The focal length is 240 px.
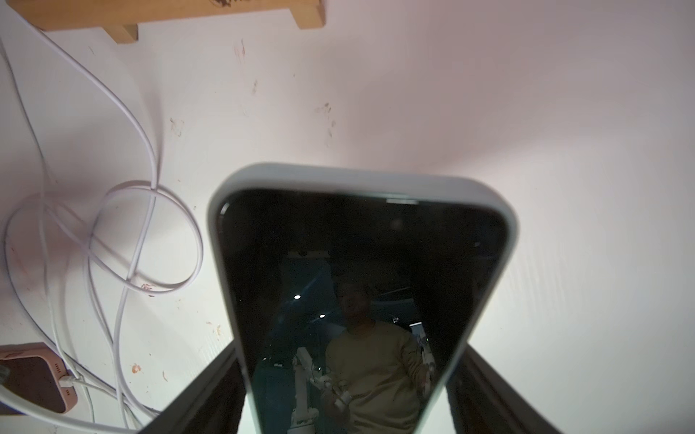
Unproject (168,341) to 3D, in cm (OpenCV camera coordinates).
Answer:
(-17.8, 12.1, 24.8)

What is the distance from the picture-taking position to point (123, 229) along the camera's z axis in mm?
232

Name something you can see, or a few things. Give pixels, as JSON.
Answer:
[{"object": "phone", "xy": [361, 263]}]

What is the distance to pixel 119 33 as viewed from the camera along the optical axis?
0.19 metres

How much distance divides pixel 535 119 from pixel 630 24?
0.222ft

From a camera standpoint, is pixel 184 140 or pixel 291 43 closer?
pixel 291 43

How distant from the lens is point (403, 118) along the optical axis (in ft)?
0.58

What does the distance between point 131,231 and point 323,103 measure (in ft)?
0.70

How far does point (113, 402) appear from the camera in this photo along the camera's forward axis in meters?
0.28

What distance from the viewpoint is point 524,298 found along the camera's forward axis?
0.18 meters

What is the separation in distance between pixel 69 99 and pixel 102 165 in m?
0.06

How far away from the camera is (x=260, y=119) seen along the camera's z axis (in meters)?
0.19

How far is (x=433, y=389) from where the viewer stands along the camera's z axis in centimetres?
8.8

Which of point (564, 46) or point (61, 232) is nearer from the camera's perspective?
point (564, 46)

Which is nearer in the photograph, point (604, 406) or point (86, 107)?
point (604, 406)

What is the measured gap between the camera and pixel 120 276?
24.3cm

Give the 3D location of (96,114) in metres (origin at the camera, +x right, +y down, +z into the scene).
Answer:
(-0.220, -0.082, 0.216)

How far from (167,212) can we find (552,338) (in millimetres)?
335
